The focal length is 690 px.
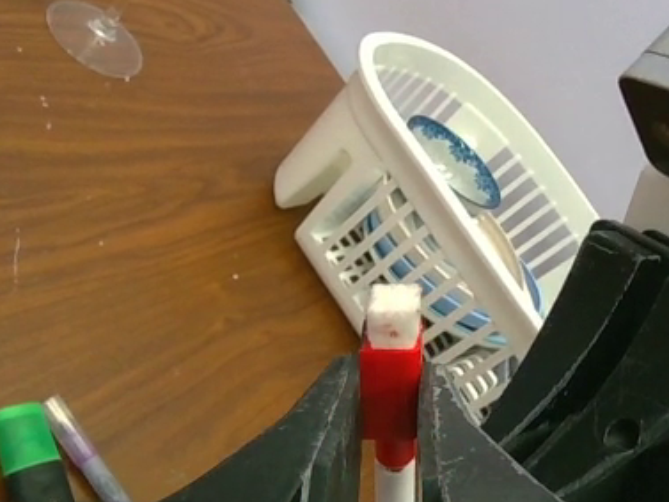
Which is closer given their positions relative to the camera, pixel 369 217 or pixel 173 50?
pixel 369 217

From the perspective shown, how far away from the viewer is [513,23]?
826mm

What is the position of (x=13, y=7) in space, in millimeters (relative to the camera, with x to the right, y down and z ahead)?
(-241, -185, 562)

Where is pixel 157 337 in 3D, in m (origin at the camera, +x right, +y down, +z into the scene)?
(-0.114, 0.057, 0.468)

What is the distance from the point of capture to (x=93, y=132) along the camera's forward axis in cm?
54.0

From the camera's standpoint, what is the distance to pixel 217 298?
1.721 feet

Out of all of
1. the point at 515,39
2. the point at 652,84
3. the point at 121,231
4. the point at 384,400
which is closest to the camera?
the point at 384,400

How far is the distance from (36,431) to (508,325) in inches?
12.03

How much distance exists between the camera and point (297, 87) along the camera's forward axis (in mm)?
796

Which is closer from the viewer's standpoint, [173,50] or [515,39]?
[173,50]

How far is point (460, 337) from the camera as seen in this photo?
53.9 centimetres

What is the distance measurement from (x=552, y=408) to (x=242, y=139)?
52.0 cm

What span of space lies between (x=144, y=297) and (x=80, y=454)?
0.412 feet

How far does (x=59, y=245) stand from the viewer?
0.461 metres

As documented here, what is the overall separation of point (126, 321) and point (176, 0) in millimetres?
401

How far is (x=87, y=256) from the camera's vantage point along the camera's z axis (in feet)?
1.544

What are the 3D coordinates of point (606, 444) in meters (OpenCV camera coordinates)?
(0.068, 0.049, 0.166)

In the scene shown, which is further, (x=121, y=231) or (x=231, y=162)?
(x=231, y=162)

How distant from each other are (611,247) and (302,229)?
0.430 metres

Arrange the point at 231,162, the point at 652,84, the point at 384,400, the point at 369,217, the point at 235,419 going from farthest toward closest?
1. the point at 231,162
2. the point at 369,217
3. the point at 235,419
4. the point at 652,84
5. the point at 384,400

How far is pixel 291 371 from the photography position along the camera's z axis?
53.0 cm

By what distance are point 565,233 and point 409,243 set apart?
309 mm

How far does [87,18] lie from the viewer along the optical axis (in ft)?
2.008
